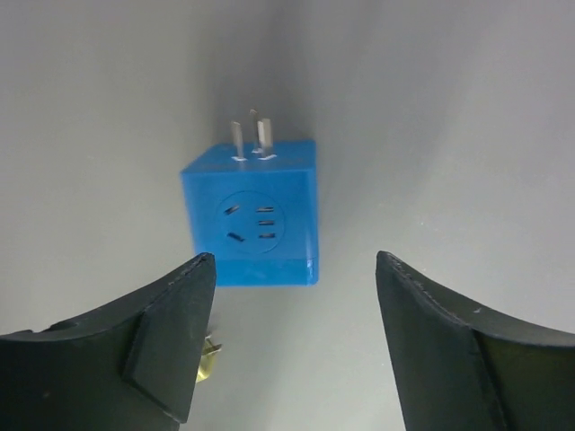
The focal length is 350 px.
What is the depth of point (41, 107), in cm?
19.9
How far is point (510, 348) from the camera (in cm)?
5.6
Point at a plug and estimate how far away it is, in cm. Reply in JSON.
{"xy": [250, 193], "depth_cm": 14.9}
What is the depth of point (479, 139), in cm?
18.9
